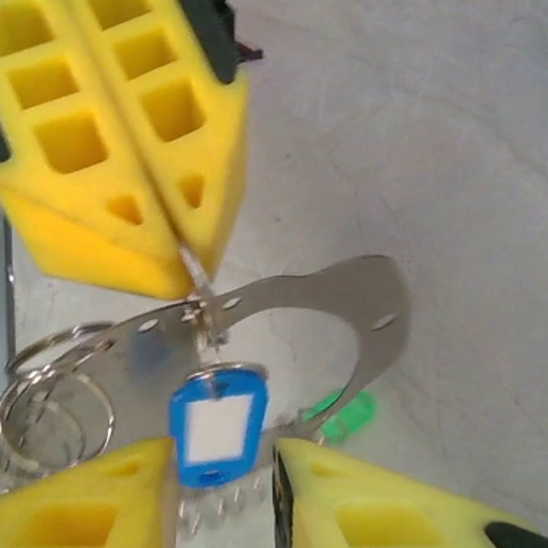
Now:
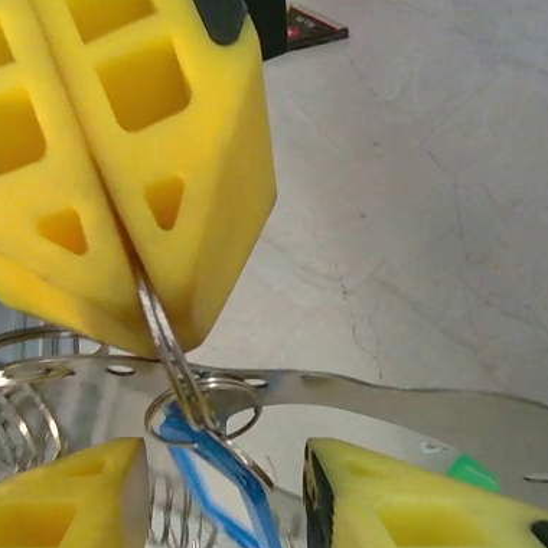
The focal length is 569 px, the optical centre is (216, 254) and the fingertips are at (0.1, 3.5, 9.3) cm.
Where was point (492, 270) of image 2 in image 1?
[387, 266]
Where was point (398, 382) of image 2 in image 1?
[309, 364]
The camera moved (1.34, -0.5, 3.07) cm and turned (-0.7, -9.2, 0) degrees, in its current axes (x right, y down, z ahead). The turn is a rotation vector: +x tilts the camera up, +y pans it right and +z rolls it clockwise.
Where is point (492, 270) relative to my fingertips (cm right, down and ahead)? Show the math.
In image 1: (387, 266)
Lens distortion: small
Corrected for the turn = (387, 266) rotated by (0.7, 9.2, 0) degrees = (493, 260)
Disparity in y = 260 - 270 = -10 px
Pixels from centre = 260 - 254 = 6 px
Depth = (focal length * move down - pixels from centre * move ahead) / disparity = (569 * (-0.5) - 6 * 3.07) / (-10) = (-284.5 - 18.42) / (-10) = -302.92 / (-10) = 30.3 cm
Right of the camera ≈ 14.8 cm
Down from the camera ≈ 0.9 cm
From the fingertips = (right, down, depth) - fingertips = (14.8, 0.9, 30.3) - (0.1, 3.5, 9.3) = (14.7, -2.6, 21.0) cm
Would closing now pinch that exact spot? no
